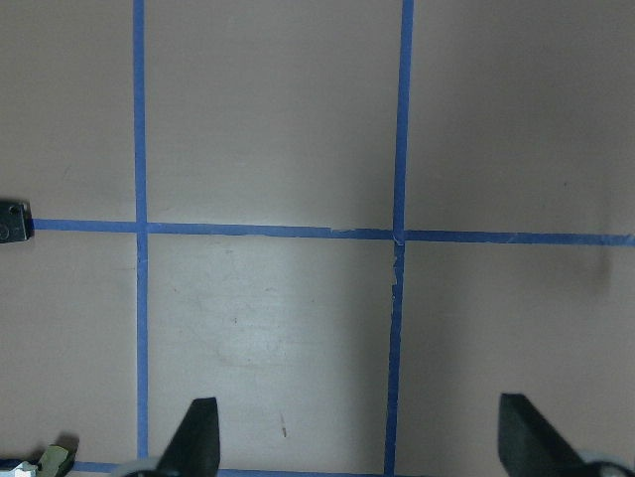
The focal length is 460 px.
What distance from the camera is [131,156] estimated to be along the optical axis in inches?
16.70

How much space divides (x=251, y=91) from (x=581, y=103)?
297 mm

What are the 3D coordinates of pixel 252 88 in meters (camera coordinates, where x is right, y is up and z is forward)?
(-0.061, 0.137, 0.416)

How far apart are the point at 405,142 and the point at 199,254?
8.51 inches

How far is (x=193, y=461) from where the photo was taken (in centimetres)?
11.8

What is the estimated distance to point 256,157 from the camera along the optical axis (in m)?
0.422

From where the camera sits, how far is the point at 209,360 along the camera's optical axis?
44.1cm

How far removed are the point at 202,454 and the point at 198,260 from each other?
31.9 cm

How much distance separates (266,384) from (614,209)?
362 millimetres

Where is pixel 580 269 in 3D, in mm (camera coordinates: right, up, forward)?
(242, -27, 426)

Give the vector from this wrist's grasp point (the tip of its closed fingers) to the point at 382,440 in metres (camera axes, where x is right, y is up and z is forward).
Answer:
(0.048, -0.136, 0.285)

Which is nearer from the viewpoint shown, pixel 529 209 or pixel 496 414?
pixel 529 209

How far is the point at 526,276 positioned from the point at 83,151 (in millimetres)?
426

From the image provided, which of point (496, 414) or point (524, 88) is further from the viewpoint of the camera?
point (496, 414)

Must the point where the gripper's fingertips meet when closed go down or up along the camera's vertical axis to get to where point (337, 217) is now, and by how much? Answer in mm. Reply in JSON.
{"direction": "up", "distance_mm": 79}

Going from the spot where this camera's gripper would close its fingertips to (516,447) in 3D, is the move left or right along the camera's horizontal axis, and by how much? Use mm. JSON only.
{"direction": "right", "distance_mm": 44}

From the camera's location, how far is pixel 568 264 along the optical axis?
42.6cm

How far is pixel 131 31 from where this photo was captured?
1.356 ft

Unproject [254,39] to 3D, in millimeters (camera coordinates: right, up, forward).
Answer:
(-59, 180, 412)

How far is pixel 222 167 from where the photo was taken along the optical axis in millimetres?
423

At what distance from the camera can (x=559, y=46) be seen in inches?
16.04

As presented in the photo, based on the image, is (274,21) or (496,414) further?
(496,414)

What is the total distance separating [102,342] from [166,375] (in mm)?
68

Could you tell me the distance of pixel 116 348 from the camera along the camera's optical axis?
44.2 centimetres

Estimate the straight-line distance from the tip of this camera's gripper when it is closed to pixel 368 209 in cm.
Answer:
28.0
